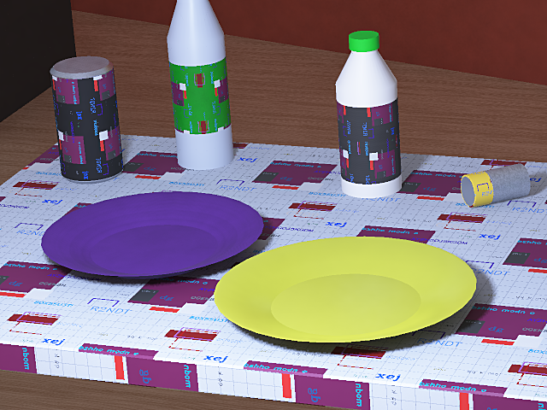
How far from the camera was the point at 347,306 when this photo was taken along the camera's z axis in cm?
191.5

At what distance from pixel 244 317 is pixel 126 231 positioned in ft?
0.905

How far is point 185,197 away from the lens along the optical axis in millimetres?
2151

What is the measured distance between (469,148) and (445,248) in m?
2.739

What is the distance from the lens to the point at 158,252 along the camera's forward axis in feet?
6.763

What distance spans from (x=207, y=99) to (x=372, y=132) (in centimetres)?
20.2

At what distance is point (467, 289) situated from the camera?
74.62 inches

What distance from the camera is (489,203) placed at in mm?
2125

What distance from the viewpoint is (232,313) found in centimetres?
188.3

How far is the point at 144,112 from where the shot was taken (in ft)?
16.849

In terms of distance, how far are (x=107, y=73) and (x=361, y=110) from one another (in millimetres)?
278

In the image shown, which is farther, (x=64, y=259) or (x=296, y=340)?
(x=64, y=259)

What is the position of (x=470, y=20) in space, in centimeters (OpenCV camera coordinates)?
(47.4, -44.5, 519.3)

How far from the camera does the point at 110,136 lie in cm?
224.8

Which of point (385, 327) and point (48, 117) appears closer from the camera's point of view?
point (385, 327)

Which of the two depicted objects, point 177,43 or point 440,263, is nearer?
point 440,263

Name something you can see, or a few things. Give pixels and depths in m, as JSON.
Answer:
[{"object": "can", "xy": [86, 120], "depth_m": 2.230}]

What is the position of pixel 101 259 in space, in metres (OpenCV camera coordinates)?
(-0.164, 0.052, 2.055)
